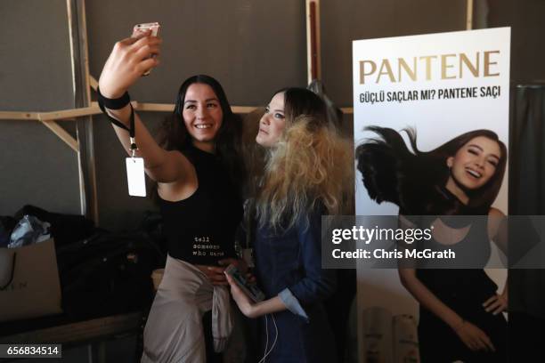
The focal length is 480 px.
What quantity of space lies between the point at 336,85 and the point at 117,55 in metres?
2.36

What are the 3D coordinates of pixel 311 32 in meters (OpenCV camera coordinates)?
(0.25, -0.96, 3.10)

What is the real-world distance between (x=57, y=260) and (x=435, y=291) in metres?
1.57

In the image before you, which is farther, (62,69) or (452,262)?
(62,69)

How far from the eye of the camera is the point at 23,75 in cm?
233

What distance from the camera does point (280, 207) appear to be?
1.50 m

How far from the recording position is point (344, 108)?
331cm

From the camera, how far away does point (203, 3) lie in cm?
280

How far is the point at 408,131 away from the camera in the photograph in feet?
6.19

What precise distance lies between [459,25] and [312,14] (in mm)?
1256

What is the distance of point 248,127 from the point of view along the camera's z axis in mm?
1938

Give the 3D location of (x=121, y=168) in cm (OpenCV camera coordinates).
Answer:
(-82, -7, 261)

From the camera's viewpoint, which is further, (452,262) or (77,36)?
(77,36)

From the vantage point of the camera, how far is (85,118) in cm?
246

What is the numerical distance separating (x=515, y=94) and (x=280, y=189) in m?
2.44

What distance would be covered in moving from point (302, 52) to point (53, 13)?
4.99 feet

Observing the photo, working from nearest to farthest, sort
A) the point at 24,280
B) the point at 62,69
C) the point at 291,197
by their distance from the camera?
1. the point at 291,197
2. the point at 24,280
3. the point at 62,69

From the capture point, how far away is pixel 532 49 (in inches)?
135

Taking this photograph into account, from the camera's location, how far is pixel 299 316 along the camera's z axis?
1508mm

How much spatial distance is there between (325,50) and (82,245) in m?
2.00

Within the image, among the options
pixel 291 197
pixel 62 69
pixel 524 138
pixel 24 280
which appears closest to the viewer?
pixel 291 197

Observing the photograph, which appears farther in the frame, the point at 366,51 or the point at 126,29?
the point at 126,29

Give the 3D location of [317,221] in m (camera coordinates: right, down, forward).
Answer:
(0.14, 0.12, 1.48)
